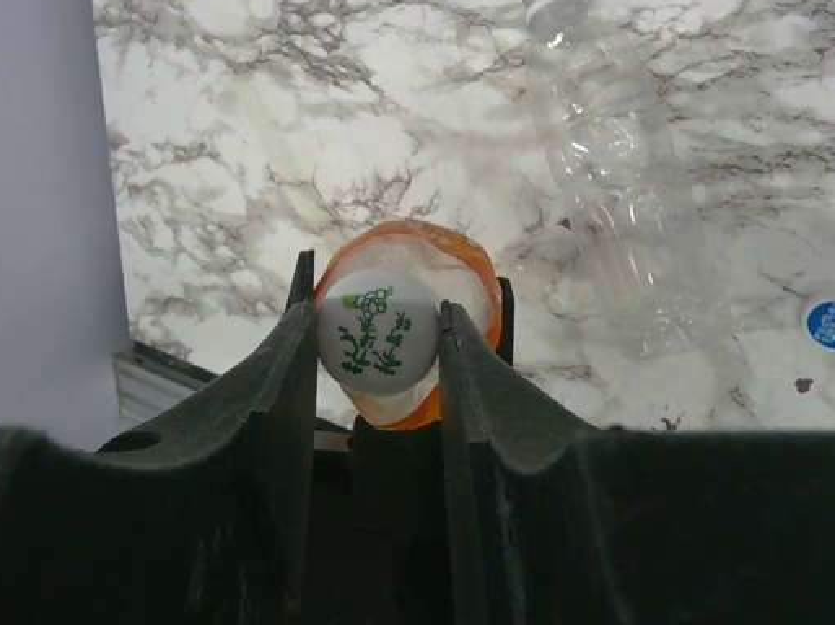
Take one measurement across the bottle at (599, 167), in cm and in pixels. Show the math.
Real size ~ 7.0 cm
Edge pixels: (558, 182), (672, 143)
Apparent size = sqrt((672 - 558)**2 + (182 - 143)**2) = 120 px
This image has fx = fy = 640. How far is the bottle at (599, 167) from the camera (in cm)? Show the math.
Distance = focal length * real size / apparent size = 640 * 7.0 / 120 = 37.3 cm
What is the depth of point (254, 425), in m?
0.08
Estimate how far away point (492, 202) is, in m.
0.42
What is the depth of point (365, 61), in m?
0.46
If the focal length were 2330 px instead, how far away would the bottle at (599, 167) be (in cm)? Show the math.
Distance = focal length * real size / apparent size = 2330 * 7.0 / 120 = 135.9 cm
